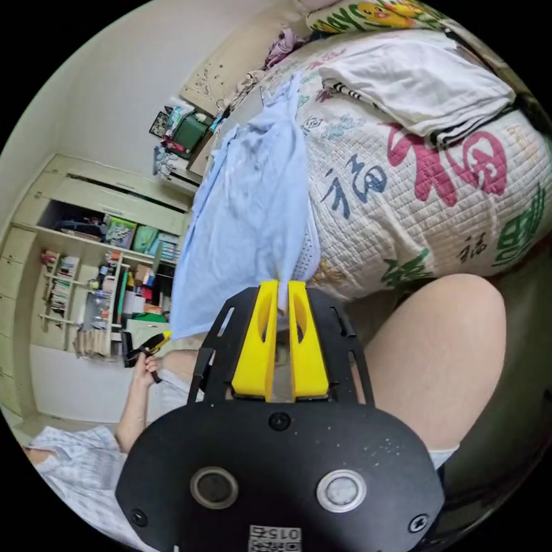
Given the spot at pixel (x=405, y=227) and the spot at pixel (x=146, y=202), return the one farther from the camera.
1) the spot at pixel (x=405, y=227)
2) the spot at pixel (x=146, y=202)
2
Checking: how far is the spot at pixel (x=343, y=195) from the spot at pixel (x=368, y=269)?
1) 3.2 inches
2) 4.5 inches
2
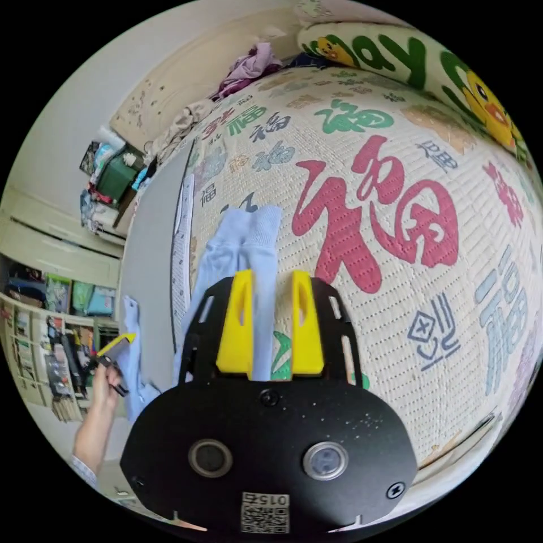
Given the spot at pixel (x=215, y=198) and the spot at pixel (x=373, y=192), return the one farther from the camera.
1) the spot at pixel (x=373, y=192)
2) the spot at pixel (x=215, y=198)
2
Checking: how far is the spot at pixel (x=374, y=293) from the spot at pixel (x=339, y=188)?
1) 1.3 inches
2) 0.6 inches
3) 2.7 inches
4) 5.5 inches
4
